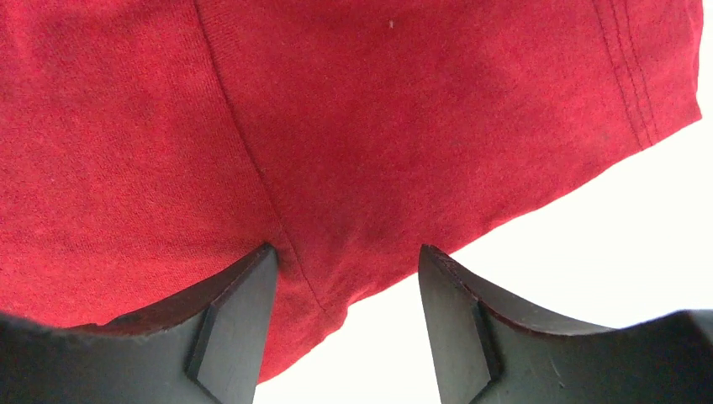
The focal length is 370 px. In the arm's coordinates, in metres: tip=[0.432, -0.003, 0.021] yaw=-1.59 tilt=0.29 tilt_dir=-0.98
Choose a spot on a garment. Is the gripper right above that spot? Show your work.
Garment: at (345, 130)
Where the gripper would land: (346, 246)
Offset right in the image ~ 0.002 m
Offset up in the image ~ 0.048 m
Image right, in the arm's axes = (cos(yaw), sin(yaw)) = (cos(-1.59), sin(-1.59)) = (-0.019, -1.000)
Image up, in the arm's axes = (-sin(yaw), cos(yaw)) = (1.000, -0.019)
Move = offset right * image right + offset up * image up = 0.002 * (-0.019, -1.000) + 0.048 * (1.000, -0.019) = (0.048, -0.003) m
Goal = tip + move = (0.432, -0.003) + (0.048, -0.003) = (0.480, -0.006) m
Length of the move = sqrt(0.048**2 + (-0.003)**2) = 0.048 m
Lined up (within 0.02 m)? 0.048 >= 0.02, so no
